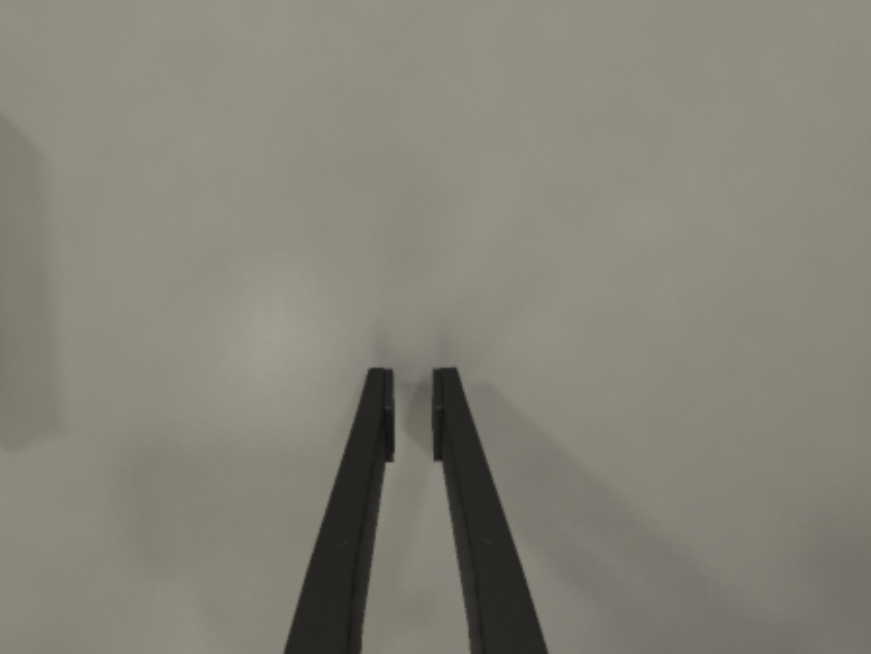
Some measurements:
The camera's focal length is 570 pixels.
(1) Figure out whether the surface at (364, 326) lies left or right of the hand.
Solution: Left
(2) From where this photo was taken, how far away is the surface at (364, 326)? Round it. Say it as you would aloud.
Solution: Seven inches
